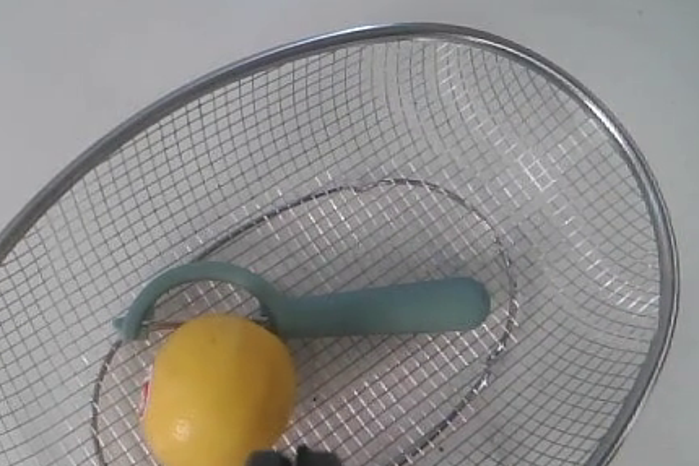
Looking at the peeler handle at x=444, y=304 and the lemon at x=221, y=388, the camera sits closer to the lemon.
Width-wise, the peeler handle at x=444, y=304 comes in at 20 mm.
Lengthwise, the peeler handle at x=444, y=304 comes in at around 98 mm.
